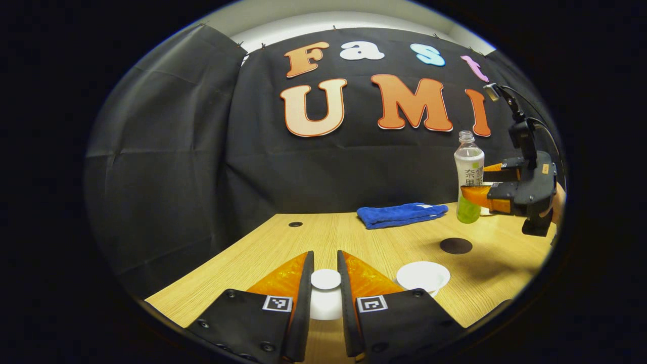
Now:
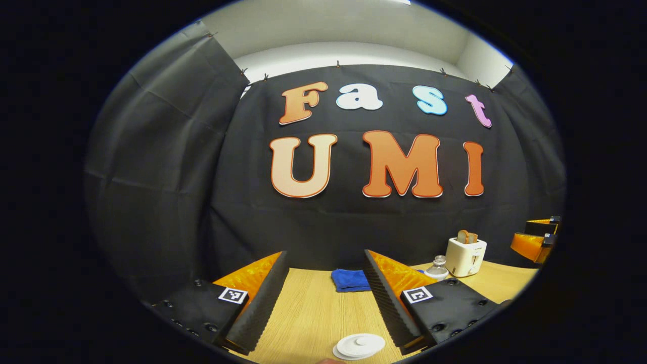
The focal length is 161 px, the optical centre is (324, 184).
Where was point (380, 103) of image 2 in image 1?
[382, 54]
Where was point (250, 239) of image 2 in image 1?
[270, 188]
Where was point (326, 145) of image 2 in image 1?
[337, 88]
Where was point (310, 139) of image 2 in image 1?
[320, 84]
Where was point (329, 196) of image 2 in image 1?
[346, 131]
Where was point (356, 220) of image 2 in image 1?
[375, 155]
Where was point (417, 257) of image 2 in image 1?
[439, 193]
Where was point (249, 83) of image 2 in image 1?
[247, 53]
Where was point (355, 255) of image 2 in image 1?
[378, 191]
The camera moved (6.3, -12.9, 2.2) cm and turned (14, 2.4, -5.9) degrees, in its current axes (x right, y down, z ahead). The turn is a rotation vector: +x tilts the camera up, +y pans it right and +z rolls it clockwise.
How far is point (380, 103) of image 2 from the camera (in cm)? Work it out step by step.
Match in image 1: (382, 54)
Lens distortion: too large to triangulate
Depth ≈ 69.4 cm
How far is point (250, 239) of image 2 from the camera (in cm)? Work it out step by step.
Match in image 1: (270, 188)
Lens distortion: too large to triangulate
Depth ≈ 69.3 cm
